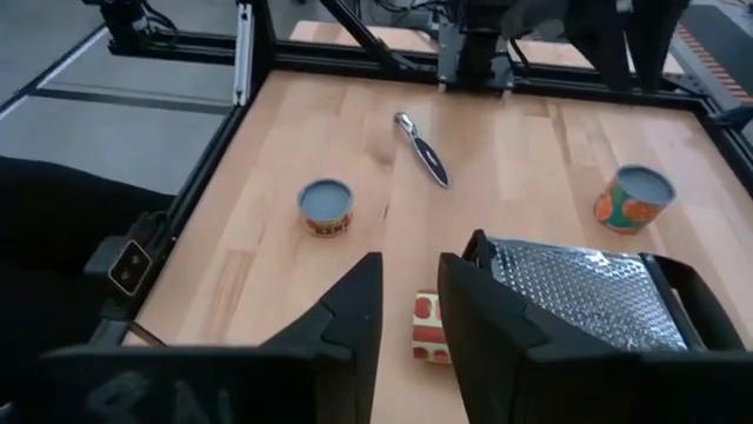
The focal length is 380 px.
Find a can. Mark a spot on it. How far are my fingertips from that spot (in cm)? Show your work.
Where the fingertips would meet: at (412, 275), depth ≈ 10.9 cm
Can: at (637, 196), depth ≈ 42.5 cm
Ahead = object depth − fingertip depth = 42.5 − 10.9 = 31.6 cm
Right of the fingertips ≈ 28.3 cm
Down from the fingertips ≈ -3.4 cm
Distance = √(ahead² + right² + down²) = √(31.6² + 28.3² + (-3.4)²) = 42.6 cm
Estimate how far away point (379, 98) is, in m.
0.623
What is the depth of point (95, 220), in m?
0.647
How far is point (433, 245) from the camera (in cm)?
44.2
